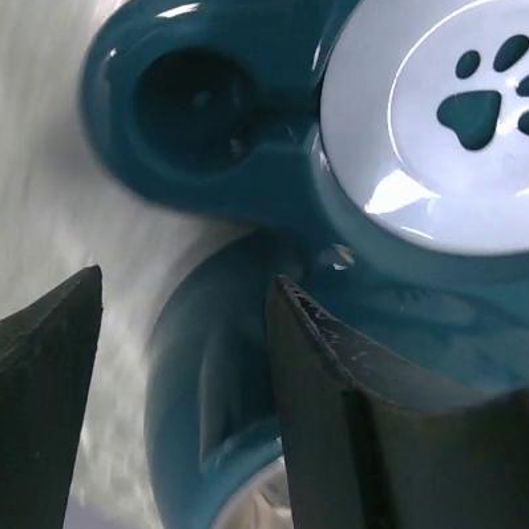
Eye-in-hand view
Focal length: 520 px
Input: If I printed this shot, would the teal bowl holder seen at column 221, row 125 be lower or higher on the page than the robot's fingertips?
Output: Higher
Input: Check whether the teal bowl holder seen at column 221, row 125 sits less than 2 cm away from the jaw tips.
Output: Nope
